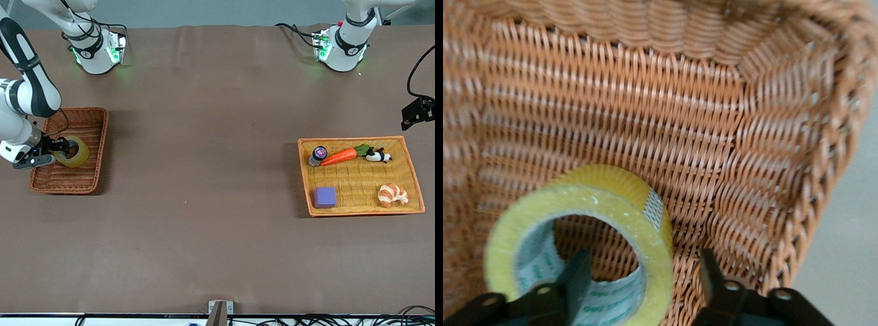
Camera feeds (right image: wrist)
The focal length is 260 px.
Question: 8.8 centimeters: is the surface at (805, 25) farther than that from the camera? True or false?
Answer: True

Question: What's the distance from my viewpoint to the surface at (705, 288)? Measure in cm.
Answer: 13.2 centimeters

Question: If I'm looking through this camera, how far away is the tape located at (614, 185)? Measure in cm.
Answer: 14.7 centimeters

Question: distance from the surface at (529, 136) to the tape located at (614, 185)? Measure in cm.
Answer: 7.8 centimeters

